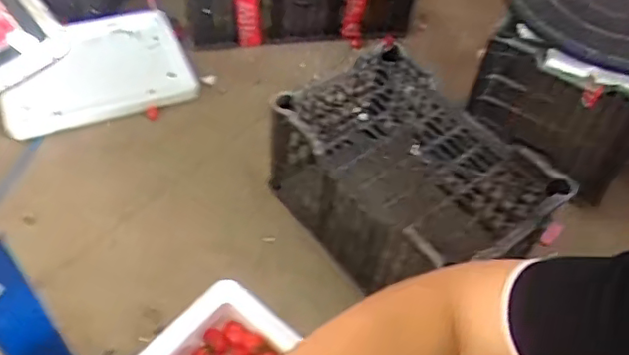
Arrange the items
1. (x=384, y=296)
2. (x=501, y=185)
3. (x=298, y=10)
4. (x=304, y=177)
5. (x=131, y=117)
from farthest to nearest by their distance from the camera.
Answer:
(x=298, y=10) > (x=131, y=117) > (x=304, y=177) > (x=501, y=185) > (x=384, y=296)

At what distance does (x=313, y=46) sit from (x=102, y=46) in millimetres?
429

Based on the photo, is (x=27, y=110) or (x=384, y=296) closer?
(x=384, y=296)

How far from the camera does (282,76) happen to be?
4.155 ft

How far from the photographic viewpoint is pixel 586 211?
103.7cm

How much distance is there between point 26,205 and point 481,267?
84.1 cm

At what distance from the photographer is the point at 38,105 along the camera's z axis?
3.600ft

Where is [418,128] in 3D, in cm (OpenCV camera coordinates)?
(16.2, -7.7, 94.9)

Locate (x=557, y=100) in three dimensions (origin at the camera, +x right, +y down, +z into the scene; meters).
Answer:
(0.412, -0.131, 1.027)

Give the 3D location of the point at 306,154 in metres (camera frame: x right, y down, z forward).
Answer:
(-0.014, -0.040, 1.028)

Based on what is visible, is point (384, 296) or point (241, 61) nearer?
point (384, 296)

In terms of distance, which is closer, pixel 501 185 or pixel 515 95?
pixel 501 185

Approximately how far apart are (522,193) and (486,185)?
0.183ft

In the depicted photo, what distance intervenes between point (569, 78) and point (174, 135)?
0.685m

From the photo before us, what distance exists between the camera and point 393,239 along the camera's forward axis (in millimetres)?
830

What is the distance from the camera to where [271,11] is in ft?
3.962

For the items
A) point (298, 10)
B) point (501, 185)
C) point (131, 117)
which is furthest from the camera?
point (298, 10)

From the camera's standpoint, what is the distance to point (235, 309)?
661mm

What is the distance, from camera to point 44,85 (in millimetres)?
1102

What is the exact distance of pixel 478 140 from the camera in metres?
0.941

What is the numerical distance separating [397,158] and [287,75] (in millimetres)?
457

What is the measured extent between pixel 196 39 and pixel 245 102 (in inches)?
7.66

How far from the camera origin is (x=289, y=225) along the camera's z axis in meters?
1.035
